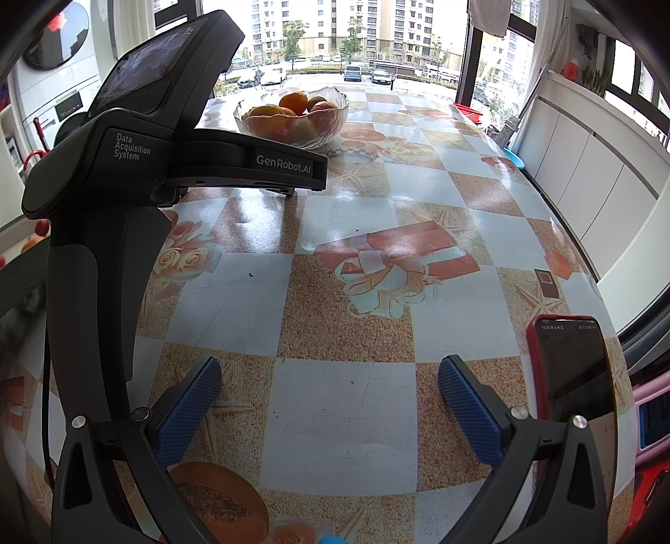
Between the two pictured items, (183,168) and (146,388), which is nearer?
(183,168)

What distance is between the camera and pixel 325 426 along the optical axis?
0.325 feet

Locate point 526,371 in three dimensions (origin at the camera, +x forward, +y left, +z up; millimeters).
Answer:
(106, -111, -47)

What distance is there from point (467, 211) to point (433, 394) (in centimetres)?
15.0

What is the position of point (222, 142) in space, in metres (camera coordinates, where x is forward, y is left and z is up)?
(0.080, 0.040, 0.054)

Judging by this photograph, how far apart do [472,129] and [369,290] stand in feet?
1.206

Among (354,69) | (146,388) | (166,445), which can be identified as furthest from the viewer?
(354,69)

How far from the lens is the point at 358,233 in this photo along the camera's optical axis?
16.6 centimetres

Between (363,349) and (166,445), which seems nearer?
(166,445)

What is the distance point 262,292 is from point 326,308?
3.7 cm

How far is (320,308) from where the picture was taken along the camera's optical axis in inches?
5.27

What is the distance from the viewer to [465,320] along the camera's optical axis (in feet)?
0.416

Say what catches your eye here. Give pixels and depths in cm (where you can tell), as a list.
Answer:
- red-cased phone (574, 368)
- bowl (292, 138): 21.5 cm

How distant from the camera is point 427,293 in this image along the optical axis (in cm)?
13.8

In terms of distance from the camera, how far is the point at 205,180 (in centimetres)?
8.7

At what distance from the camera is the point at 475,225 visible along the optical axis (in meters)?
0.173

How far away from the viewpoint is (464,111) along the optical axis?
107.4 cm

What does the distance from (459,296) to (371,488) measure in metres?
0.112
